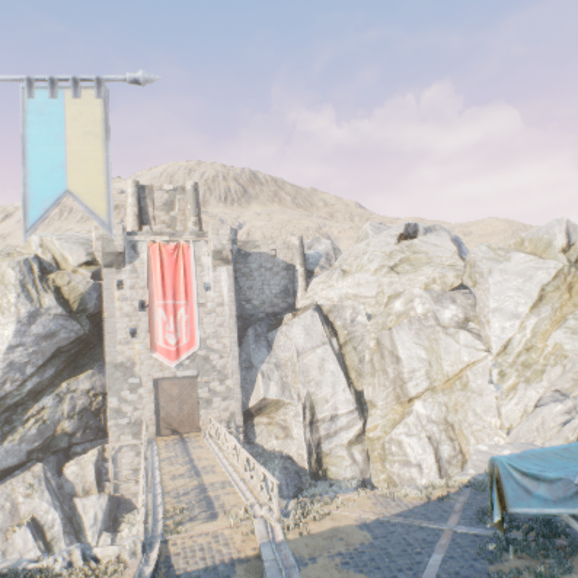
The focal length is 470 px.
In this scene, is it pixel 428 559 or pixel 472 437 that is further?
pixel 472 437

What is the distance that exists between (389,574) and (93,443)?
2651 cm

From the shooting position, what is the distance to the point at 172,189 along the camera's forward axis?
3947 cm

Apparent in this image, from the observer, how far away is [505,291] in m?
29.2

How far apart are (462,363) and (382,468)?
856 centimetres

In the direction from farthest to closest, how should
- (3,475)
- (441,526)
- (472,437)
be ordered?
1. (3,475)
2. (472,437)
3. (441,526)

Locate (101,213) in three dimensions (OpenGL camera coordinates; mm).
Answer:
(-616, 246, -1538)

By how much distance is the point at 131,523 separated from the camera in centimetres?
2897

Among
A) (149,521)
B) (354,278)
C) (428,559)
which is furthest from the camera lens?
(354,278)

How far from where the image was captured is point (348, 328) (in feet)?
118

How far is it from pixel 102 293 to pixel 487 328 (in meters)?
26.2

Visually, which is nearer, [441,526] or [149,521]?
[441,526]

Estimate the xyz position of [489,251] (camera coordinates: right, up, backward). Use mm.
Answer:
(14275, 2624, -33052)

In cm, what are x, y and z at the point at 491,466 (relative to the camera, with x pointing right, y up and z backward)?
(442, -389, -1008)

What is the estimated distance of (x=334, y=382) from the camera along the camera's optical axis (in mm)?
33556

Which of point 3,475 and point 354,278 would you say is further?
point 354,278

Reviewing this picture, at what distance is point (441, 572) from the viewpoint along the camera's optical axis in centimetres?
1126

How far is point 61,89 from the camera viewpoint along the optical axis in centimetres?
157

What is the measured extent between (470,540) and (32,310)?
28921 mm

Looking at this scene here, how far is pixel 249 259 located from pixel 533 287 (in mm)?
20763

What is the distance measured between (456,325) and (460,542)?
1896cm

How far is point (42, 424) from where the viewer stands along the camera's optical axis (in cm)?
3006

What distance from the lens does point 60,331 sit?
104 feet
